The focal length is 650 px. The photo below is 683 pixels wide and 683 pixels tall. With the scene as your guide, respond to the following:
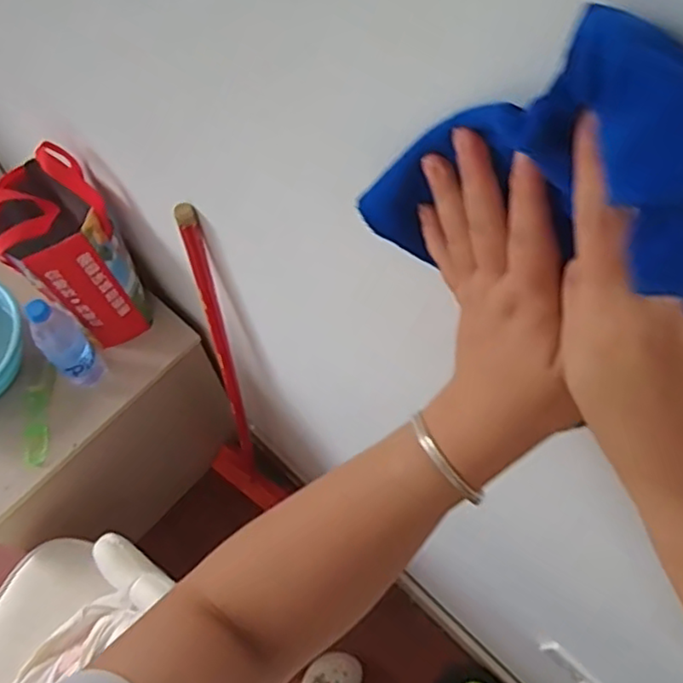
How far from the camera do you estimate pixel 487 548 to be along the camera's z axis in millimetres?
1062

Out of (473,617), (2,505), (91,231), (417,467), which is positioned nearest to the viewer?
(417,467)

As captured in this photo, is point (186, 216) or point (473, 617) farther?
point (473, 617)

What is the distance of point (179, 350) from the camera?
3.562ft

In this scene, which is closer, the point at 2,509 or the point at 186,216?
the point at 186,216

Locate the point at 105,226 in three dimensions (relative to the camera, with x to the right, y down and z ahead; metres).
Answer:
(-0.335, -0.164, 0.902)

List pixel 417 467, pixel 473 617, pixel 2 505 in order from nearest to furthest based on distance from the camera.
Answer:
1. pixel 417 467
2. pixel 2 505
3. pixel 473 617

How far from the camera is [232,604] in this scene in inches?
15.04

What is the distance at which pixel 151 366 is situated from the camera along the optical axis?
1079mm

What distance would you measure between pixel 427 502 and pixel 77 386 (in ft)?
2.696

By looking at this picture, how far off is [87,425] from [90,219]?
1.135 ft

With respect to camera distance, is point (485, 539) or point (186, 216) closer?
point (186, 216)

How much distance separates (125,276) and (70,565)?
496 mm

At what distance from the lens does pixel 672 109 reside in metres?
0.181

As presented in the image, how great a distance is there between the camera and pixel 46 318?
0.888 metres

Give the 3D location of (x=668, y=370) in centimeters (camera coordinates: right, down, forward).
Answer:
(11.7, 1.0, 23.9)

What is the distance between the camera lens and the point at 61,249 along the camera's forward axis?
866mm

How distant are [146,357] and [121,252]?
195 mm

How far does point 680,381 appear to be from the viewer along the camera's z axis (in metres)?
0.239

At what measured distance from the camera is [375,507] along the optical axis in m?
0.378

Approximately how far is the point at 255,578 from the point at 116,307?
2.363 ft

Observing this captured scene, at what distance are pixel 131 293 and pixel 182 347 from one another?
0.130 meters

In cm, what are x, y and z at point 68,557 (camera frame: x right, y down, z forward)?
(-45.2, 35.6, 108.6)
